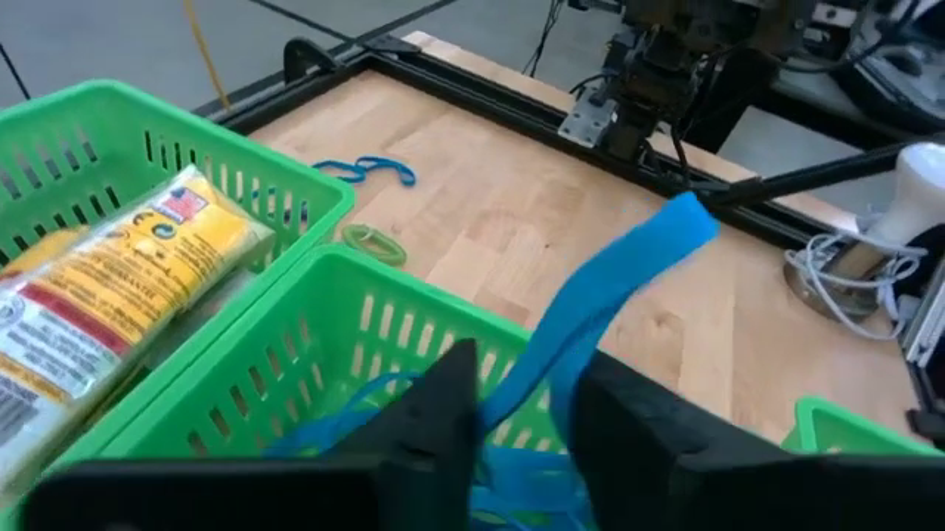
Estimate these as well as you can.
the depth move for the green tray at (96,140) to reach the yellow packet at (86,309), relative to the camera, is closer
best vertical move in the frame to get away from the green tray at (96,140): down
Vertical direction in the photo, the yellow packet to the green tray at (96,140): up.
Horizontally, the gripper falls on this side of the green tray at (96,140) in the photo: right
